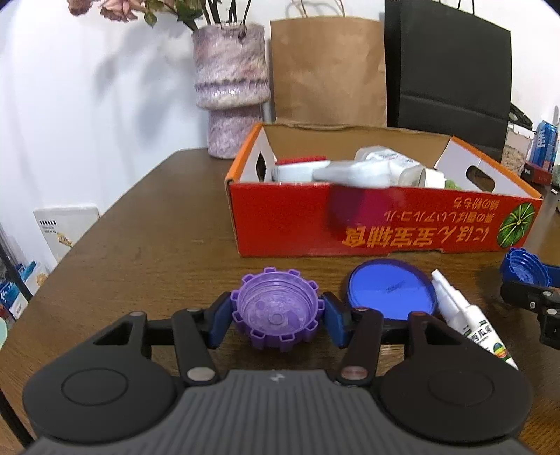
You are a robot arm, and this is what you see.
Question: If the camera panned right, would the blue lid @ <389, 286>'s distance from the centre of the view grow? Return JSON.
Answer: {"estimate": "no"}

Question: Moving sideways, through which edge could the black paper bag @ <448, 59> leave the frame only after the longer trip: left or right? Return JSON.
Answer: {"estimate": "left"}

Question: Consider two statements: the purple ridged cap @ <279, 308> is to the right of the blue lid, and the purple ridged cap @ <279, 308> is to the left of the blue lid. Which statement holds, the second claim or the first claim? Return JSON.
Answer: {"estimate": "the second claim"}

